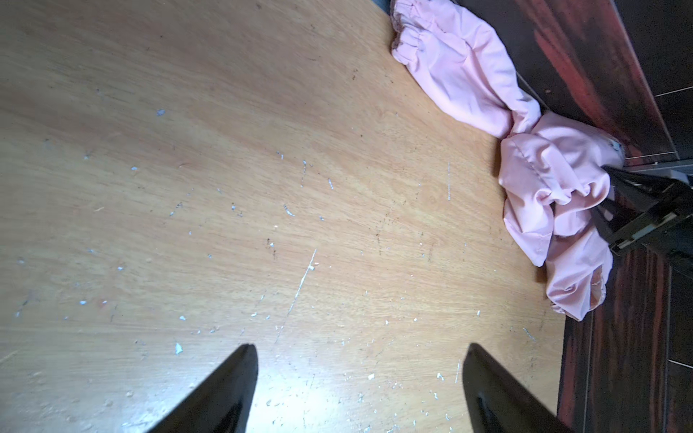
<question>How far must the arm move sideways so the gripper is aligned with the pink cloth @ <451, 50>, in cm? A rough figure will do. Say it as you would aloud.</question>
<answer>twelve centimetres to the right</answer>
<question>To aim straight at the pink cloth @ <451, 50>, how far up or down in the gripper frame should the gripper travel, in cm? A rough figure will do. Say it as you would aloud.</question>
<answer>thirteen centimetres up</answer>
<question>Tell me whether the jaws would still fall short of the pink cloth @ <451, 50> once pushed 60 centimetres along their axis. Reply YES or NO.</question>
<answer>NO</answer>
